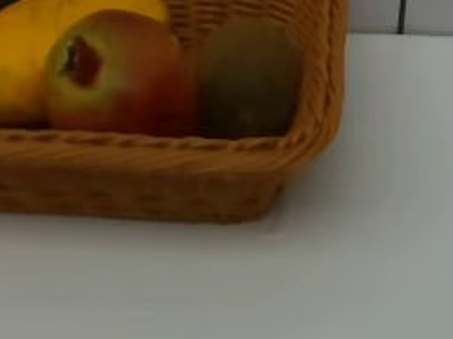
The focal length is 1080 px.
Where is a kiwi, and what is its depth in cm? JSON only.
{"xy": [251, 60], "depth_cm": 55.4}
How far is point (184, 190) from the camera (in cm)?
52.6
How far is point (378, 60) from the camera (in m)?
0.663
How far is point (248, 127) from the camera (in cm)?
55.3
